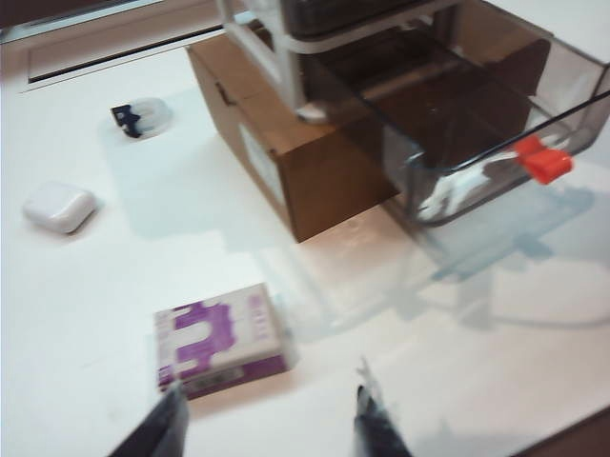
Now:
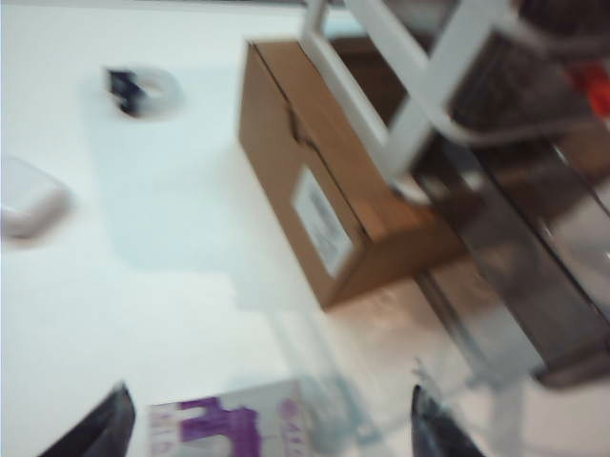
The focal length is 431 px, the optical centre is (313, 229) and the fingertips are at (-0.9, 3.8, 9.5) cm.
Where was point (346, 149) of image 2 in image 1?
[263, 99]
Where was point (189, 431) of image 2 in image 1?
[180, 323]
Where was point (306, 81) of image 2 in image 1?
[230, 60]
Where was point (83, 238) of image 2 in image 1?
[110, 225]
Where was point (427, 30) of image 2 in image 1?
out of view
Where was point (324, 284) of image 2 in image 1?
[285, 215]
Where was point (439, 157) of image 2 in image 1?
[321, 78]
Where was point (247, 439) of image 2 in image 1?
[222, 322]
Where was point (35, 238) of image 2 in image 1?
[79, 232]
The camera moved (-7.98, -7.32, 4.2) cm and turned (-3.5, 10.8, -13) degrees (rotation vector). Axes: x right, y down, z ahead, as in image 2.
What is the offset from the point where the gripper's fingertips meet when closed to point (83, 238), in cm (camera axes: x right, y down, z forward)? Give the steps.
In image 1: (110, 225)
Lens distortion: small
Without the rotation = (110, 225) rotated by (3.5, -10.8, 13) degrees = (9, 135)
Disparity in y = 135 − 238 = -103 px
Pixels from centre = 135 − 229 = -94 px
Depth = (focal length × move down − pixels from centre × move ahead) ÷ disparity = (431 × (-7.32) − (-94) × 4.2) ÷ (-103) = (-3154.92 − (-394.8)) ÷ (-103) = -2760.12 ÷ (-103) = 26.8 cm
Right of the camera ≈ -14.1 cm
Down from the camera ≈ 0.5 cm
From the fingertips = (right, down, depth) − fingertips = (-14.1, 0.5, 26.8) − (-0.9, 3.8, 9.5) = (-13.2, -3.3, 17.3) cm
If I closed now, would that point be between the fingertips? no
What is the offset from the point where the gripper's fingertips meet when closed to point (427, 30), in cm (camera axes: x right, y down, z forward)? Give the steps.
In image 1: out of view, so can't triangulate
Estimated depth ≈ 21.6 cm
Right of the camera = (x − centre x) × depth ÷ focal length = (427 − 313) × 21.6 ÷ 431 = 5.7 cm
Down from the camera = (y − centre y) × depth ÷ focal length = (30 − 229) × 21.6 ÷ 431 = -10.0 cm
From the fingertips = (right, down, depth) − fingertips = (5.7, -10.0, 21.6) − (-0.9, 3.8, 9.5) = (6.6, -13.8, 12.1) cm
If I closed now, would that point be between the fingertips? no
